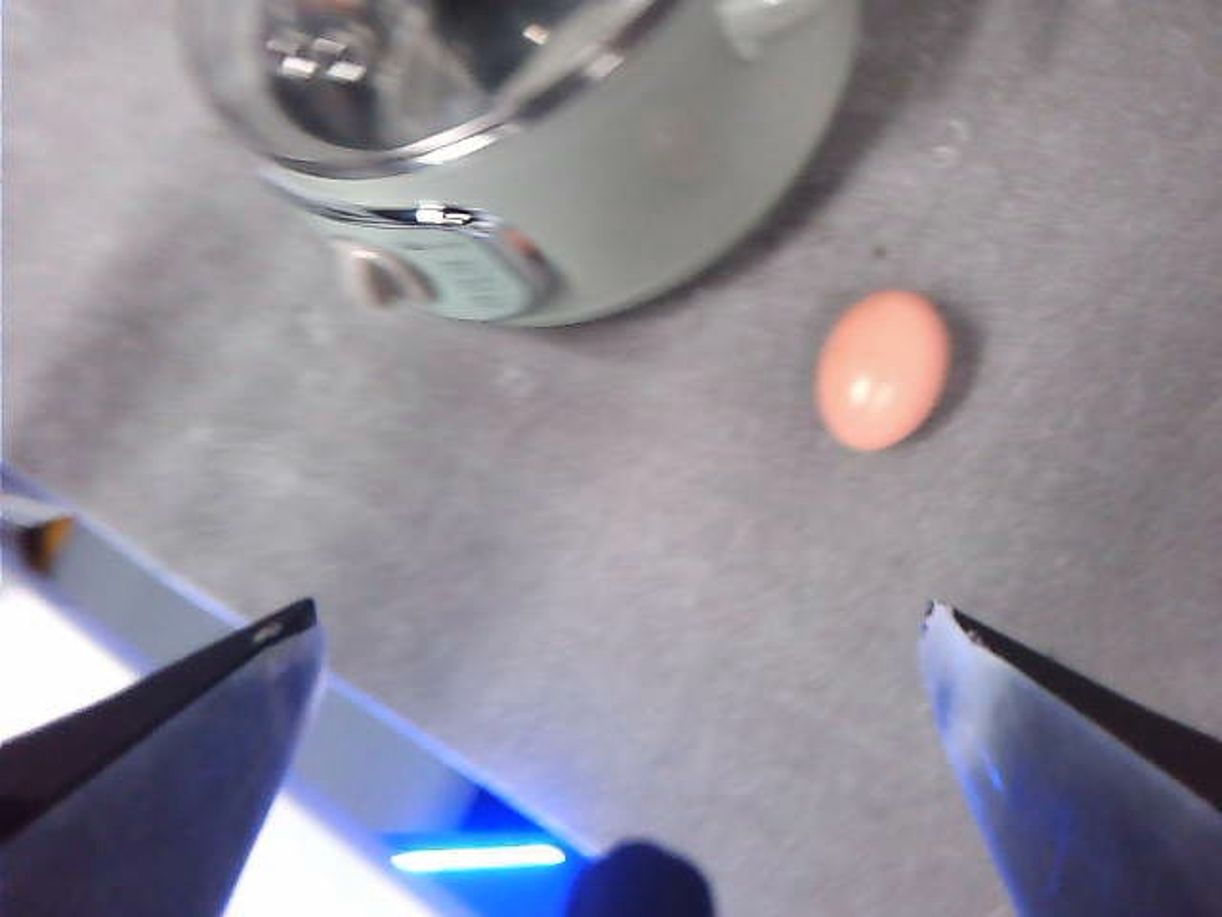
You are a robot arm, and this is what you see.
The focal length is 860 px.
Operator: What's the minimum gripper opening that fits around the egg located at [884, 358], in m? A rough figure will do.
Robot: 0.04 m
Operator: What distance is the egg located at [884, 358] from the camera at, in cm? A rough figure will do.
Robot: 30 cm
